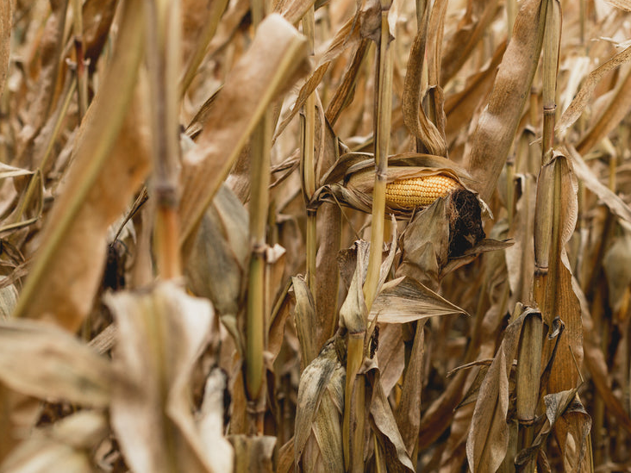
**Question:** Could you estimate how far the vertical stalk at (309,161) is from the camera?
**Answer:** 1171 millimeters.

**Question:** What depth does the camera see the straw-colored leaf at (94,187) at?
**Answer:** 795 millimeters.

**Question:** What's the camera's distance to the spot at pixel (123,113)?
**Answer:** 792 millimeters.

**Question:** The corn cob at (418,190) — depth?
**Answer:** 1180 millimeters.

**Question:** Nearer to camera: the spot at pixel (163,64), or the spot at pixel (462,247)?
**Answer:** The spot at pixel (163,64).

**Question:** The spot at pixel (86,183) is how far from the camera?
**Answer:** 794 millimeters.

